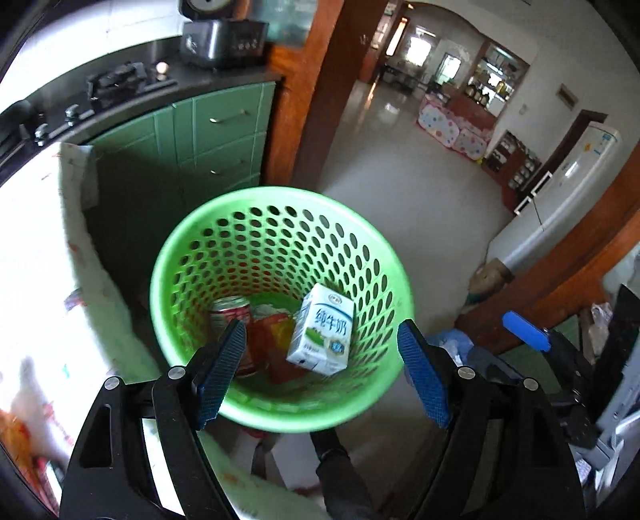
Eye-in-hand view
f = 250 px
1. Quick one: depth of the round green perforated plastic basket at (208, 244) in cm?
about 28.4cm
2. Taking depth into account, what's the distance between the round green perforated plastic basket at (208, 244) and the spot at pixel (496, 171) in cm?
about 403.7cm
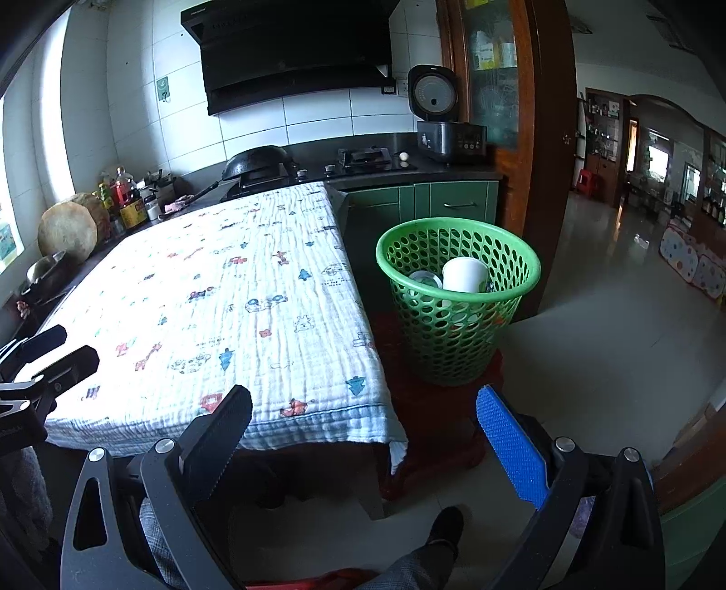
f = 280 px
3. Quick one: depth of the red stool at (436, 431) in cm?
about 58.1cm
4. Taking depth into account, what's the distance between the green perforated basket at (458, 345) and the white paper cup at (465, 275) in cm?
about 11.0cm
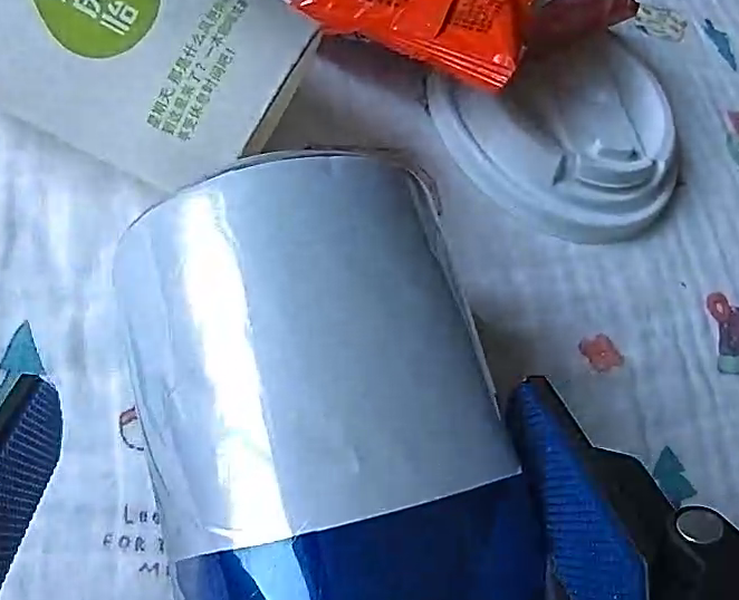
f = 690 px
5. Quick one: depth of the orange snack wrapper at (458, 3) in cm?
about 17.2cm
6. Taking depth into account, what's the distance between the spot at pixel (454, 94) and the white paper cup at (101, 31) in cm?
about 11.2cm
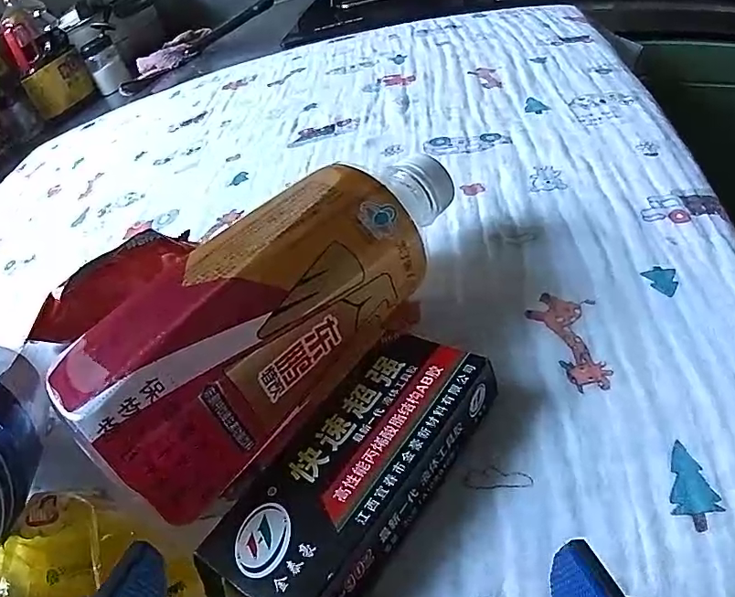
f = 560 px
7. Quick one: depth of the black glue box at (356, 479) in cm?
about 16.2cm
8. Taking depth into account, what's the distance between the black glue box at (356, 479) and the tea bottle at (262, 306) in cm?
about 6.1cm
